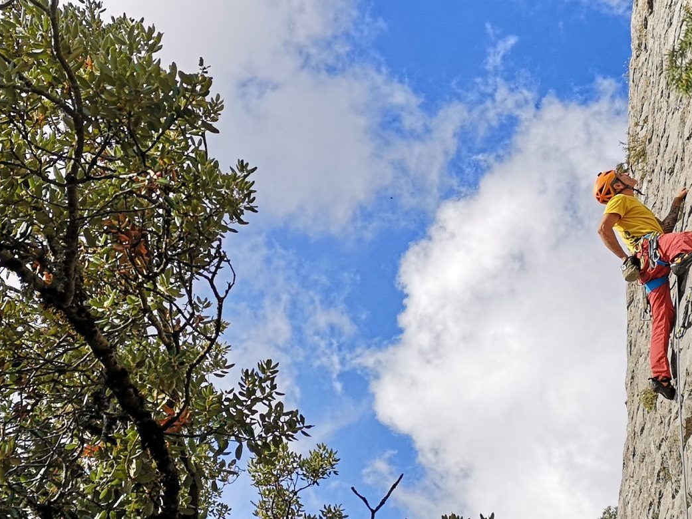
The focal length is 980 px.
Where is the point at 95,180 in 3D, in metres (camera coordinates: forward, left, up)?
(5.29, 1.35, 0.43)

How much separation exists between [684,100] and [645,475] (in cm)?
542

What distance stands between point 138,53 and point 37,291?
147 cm

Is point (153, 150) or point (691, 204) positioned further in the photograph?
point (691, 204)

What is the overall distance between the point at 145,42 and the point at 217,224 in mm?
1081

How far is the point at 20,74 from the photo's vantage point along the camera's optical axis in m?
5.13

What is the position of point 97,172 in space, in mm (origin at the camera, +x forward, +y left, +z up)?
(5651, 1435, 501)

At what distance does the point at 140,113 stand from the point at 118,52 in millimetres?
318

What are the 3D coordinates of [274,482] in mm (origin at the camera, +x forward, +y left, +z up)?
(8790, 643, -1998)

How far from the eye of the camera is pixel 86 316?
17.4 feet

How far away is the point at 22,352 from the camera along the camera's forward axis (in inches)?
239

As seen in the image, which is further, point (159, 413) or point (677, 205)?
point (677, 205)

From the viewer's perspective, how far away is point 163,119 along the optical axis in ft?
16.9

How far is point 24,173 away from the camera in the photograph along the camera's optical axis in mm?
5242

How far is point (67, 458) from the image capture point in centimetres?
589

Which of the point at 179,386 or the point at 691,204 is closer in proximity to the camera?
the point at 179,386

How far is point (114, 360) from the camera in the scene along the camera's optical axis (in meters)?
5.40

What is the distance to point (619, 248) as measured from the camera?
1356 cm

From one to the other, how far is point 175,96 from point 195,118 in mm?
255

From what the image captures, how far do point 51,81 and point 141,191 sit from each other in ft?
2.53

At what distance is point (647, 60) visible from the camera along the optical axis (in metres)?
17.3
